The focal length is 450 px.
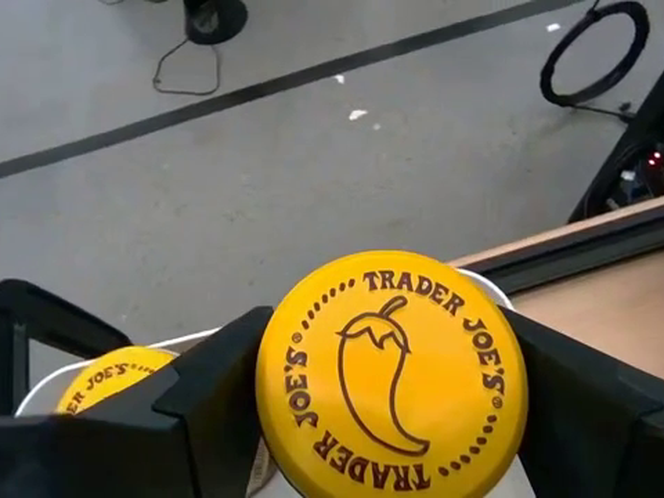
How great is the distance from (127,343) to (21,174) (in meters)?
1.53

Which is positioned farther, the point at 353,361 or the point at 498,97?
the point at 498,97

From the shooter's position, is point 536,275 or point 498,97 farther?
point 498,97

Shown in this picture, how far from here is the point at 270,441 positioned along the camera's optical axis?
74 millimetres

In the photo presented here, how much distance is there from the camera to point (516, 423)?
0.07m

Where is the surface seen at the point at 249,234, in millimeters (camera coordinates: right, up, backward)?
(-236, 42, -1288)

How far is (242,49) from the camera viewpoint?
165.1cm

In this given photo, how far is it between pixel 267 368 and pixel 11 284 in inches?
9.85

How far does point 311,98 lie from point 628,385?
1.52 metres

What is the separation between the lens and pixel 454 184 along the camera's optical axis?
125.6 centimetres

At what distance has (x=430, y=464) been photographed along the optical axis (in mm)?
70

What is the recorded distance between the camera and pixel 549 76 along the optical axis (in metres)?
1.17

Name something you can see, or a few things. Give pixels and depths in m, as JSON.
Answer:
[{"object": "yellow-lidded jar", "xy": [390, 374], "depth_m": 0.076}]

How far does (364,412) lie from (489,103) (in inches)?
57.26

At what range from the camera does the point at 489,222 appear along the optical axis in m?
1.19

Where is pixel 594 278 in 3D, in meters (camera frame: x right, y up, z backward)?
(0.143, -0.016, -0.244)

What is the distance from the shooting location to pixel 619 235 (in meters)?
0.23
